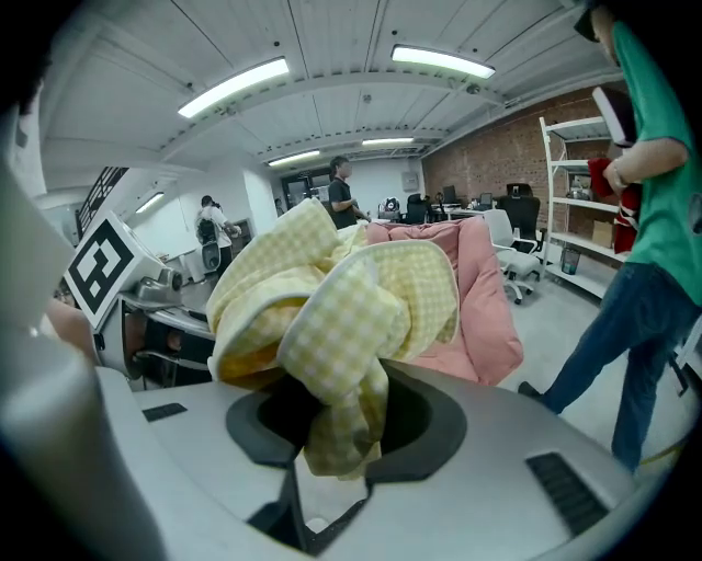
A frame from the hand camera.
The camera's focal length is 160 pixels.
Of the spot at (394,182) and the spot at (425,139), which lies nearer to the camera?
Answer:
The spot at (425,139), it seems.
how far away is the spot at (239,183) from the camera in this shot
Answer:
Depth: 2.75 m.
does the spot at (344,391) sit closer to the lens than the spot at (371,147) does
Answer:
Yes.
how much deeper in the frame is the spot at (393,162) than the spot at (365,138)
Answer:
1.14 m farther.
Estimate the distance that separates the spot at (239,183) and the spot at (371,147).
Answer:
It's about 3.44 m.
